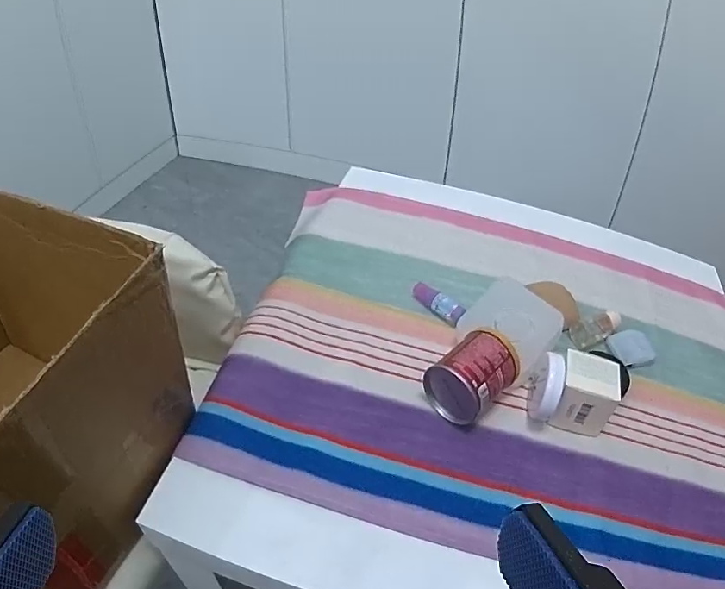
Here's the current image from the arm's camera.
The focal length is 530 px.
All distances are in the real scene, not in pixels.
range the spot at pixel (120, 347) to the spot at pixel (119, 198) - 1.38 meters
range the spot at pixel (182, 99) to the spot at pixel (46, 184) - 0.55 meters
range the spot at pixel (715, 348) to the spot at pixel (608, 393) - 0.25 meters
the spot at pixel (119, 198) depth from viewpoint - 1.48 meters
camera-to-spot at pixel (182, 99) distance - 1.54 meters
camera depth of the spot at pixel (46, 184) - 1.18 meters
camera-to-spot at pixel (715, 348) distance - 0.51 meters
